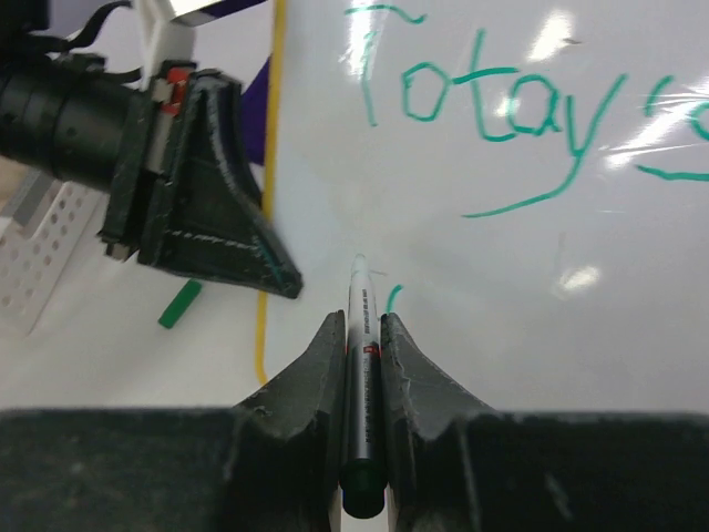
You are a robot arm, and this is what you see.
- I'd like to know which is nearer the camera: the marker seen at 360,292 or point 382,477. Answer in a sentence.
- Out of the marker seen at 360,292 and point 382,477, closest to the camera is point 382,477.
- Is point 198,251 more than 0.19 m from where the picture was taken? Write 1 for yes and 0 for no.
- 1
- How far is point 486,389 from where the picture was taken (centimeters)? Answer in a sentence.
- The z-distance from the camera to point 486,389 is 27 cm.
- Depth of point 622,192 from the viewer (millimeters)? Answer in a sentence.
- Looking through the camera, point 622,192 is about 214 mm away.
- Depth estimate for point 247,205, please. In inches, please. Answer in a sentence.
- Point 247,205 lies at roughly 10 in from the camera.
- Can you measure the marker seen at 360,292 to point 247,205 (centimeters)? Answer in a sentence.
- The distance from the marker seen at 360,292 to point 247,205 is 10 cm.
